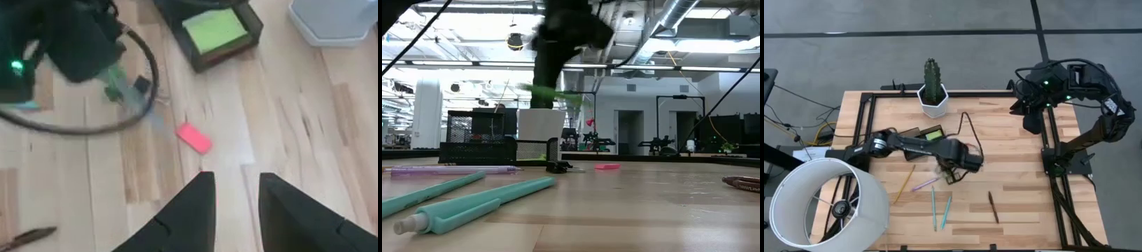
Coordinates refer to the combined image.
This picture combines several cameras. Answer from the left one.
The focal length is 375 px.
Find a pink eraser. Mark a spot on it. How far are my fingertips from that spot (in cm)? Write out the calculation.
Where the fingertips would meet: at (236, 185), depth ≈ 10.9 cm
Pink eraser: at (194, 137), depth ≈ 50.7 cm
Forward = object depth - fingertip depth = 50.7 - 10.9 = 39.8 cm
Right of the fingertips ≈ -1.9 cm
Down from the fingertips ≈ 0.2 cm
Total distance = √(forward² + right² + down²) = √(39.8² + (-1.9)² + 0.2²) = 39.8 cm
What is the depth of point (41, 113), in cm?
52.2
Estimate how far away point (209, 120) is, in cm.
52.1
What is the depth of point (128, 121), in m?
0.52
